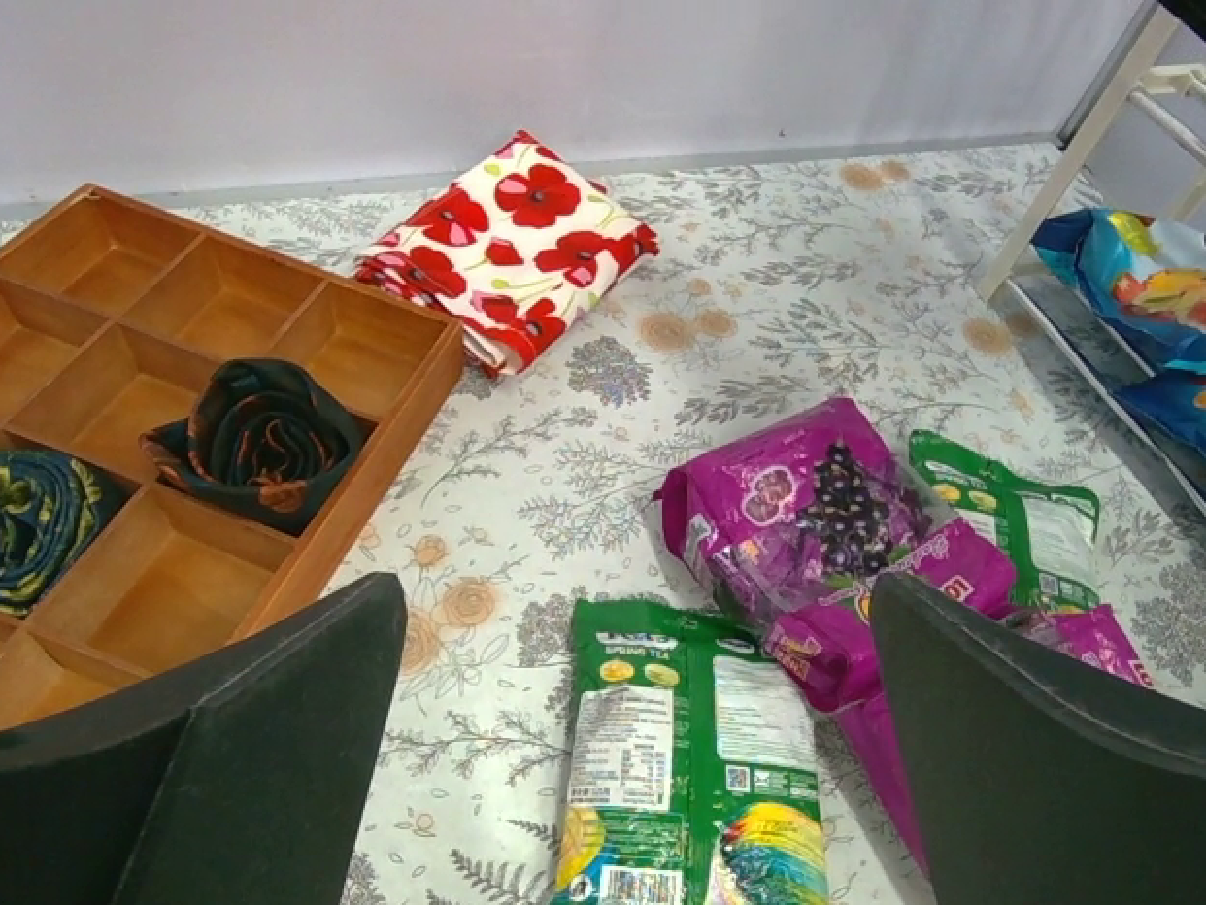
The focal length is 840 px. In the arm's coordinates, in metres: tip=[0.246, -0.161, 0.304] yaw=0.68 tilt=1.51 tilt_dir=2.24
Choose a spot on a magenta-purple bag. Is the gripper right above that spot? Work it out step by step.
Magenta-purple bag: pixel (803, 513)
Spot straight below the gripper: (535, 886)
Gap right in the picture ≈ 0.127 m
Gap up in the picture ≈ 0.180 m
Picture right, in the arm's axes = (cos(yaw), sin(yaw)) = (cos(0.68), sin(0.68)) = (0.778, 0.629)
Picture up, in the arm's axes = (-sin(yaw), cos(yaw)) = (-0.629, 0.778)
Move = gap right · picture right + gap up · picture up = 0.127 · (0.778, 0.629) + 0.180 · (-0.629, 0.778) = (-0.014, 0.220) m
Goal = tip + move = (0.246, -0.161) + (-0.014, 0.220) = (0.232, 0.059) m
Distance to move = √((-0.014)² + 0.220²) = 0.220 m
Lined up (within 0.02 m)? 0.220 ≥ 0.02, so no
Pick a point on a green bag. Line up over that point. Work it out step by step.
Green bag: pixel (694, 814)
Spot straight below the gripper: (535, 886)
Gap right in the picture ≈ 0.069 m
Gap up in the picture ≈ 0.028 m
Picture right, in the arm's axes = (cos(yaw), sin(yaw)) = (cos(0.68), sin(0.68)) = (0.778, 0.629)
Picture up, in the arm's axes = (-sin(yaw), cos(yaw)) = (-0.629, 0.778)
Move = gap right · picture right + gap up · picture up = 0.069 · (0.778, 0.629) + 0.028 · (-0.629, 0.778) = (0.036, 0.065) m
Goal = tip + move = (0.246, -0.161) + (0.036, 0.065) = (0.282, -0.096) m
Distance to move = √(0.036² + 0.065²) = 0.074 m
Lined up before the move (within 0.02 m)? 0.074 ≥ 0.02, so no
